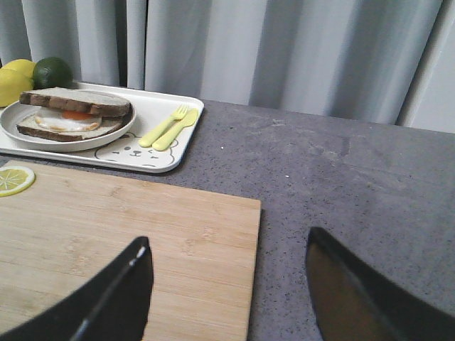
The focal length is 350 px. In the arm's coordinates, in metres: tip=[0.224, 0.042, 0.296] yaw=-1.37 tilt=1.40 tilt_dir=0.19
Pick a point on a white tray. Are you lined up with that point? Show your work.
White tray: at (122, 154)
Going straight down, the gripper lands: below the image
Offset right in the image ≈ -0.147 m
Offset up in the image ≈ 0.366 m
Image right, in the arm's axes = (cos(yaw), sin(yaw)) = (cos(-1.37), sin(-1.37)) = (0.199, -0.980)
Image up, in the arm's axes = (-sin(yaw), cos(yaw)) = (0.980, 0.199)
Move = offset right × image right + offset up × image up = -0.147 × (0.199, -0.980) + 0.366 × (0.980, 0.199) = (0.329, 0.217) m
New position = tip + move = (0.224, 0.042) + (0.329, 0.217) = (0.553, 0.259) m
Distance to move = √(0.329² + 0.217²) = 0.394 m
Lined up (within 0.02 m)? 0.394 ≥ 0.02, so no
